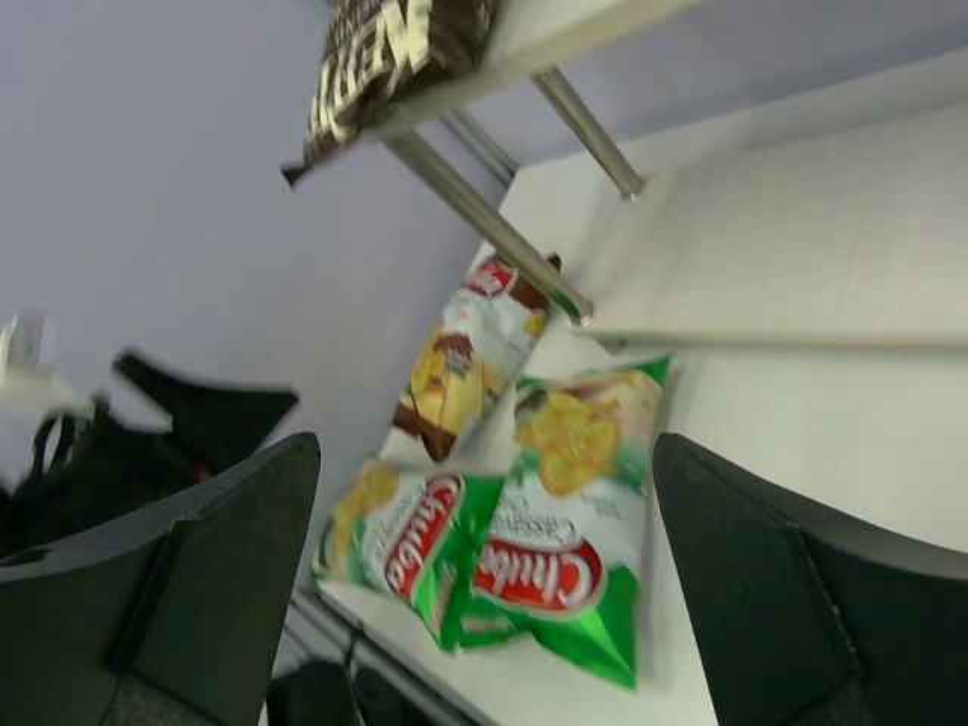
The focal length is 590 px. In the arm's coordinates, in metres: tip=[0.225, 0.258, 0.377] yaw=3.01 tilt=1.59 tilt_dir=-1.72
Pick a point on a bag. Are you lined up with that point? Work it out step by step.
Bag: pixel (555, 578)
Spot straight below the gripper: (851, 674)
Offset right in the picture ≈ -0.177 m
Offset up in the picture ≈ 0.099 m
Picture right, in the arm's axes = (cos(yaw), sin(yaw)) = (cos(3.01), sin(3.01)) = (-0.991, 0.131)
Picture up, in the arm's axes = (-sin(yaw), cos(yaw)) = (-0.131, -0.991)
Move = offset right × picture right + offset up × picture up = -0.177 × (-0.991, 0.131) + 0.099 × (-0.131, -0.991) = (0.162, -0.121) m
Target = tip + move = (0.225, 0.258) + (0.162, -0.121) = (0.387, 0.137) m
Distance to move = √(0.162² + (-0.121)²) = 0.202 m
Lined up (within 0.02 m)? 0.202 ≥ 0.02, so no
